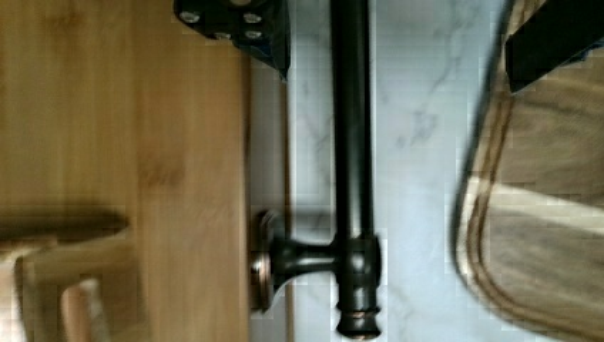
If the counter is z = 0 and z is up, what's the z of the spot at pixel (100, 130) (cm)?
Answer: 12.2 centimeters
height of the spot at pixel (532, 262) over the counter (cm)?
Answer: 1.5 centimeters
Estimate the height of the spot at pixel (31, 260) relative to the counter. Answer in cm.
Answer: 17.8 centimeters
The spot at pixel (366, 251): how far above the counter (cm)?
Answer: 7.9 centimeters
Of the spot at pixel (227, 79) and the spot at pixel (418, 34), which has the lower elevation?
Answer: The spot at pixel (418, 34)
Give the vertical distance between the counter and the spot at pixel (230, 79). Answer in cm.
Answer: 12.5 centimeters
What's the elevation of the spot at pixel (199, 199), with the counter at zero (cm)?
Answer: 12.4 centimeters
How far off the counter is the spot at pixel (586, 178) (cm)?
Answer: 1.6 centimeters
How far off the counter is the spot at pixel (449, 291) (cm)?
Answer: 0.0 centimeters
